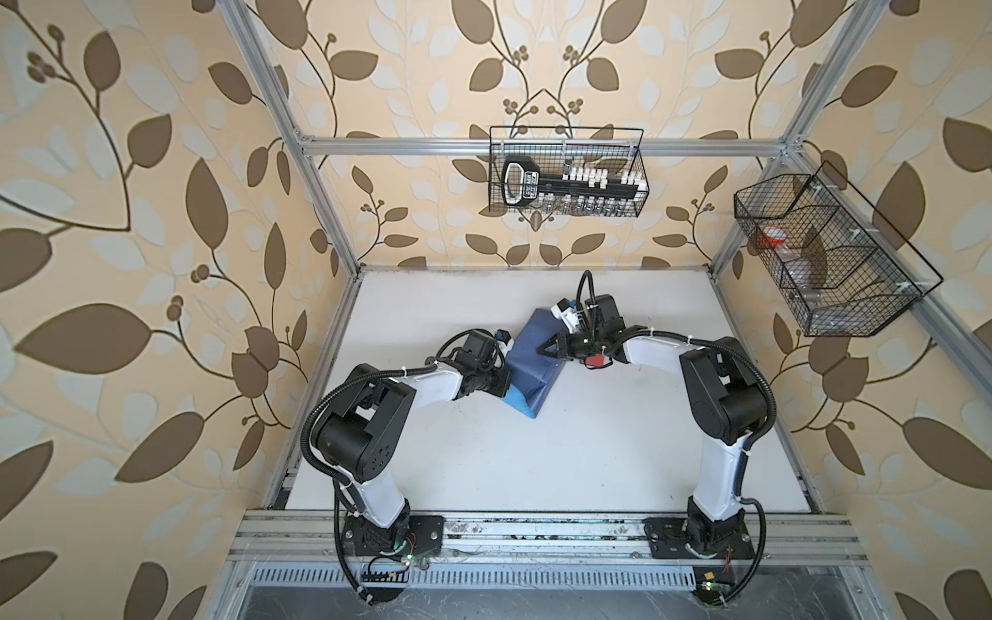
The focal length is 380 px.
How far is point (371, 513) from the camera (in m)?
0.602
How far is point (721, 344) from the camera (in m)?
0.565
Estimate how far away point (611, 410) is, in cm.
91.5
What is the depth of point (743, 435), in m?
0.553
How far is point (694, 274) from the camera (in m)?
1.224
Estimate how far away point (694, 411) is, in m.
0.558
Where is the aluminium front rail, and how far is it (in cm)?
(579, 532), 76.2 cm
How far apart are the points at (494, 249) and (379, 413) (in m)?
0.795
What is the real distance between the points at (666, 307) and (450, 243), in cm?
68.2
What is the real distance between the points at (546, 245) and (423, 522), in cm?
81.1
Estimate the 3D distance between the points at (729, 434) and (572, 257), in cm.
78.3
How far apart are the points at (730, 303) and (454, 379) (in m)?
0.964
